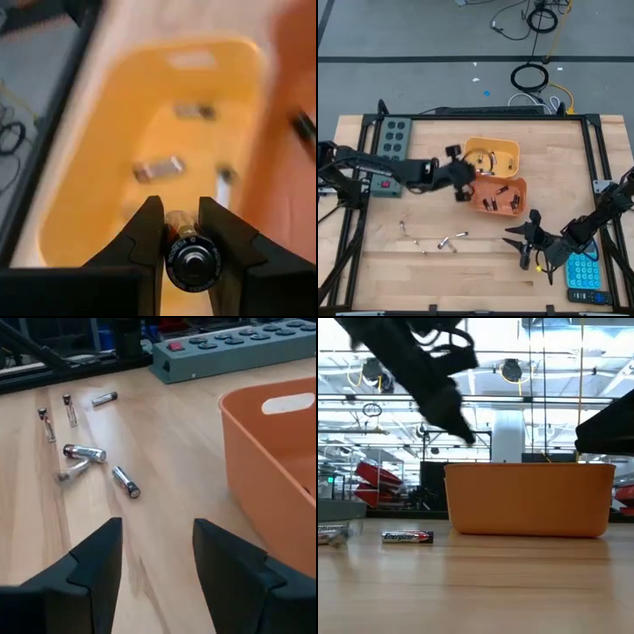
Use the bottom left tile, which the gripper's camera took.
What about the orange bin located at (314, 449), within 50 cm of the jaw tips?
Answer:
Yep
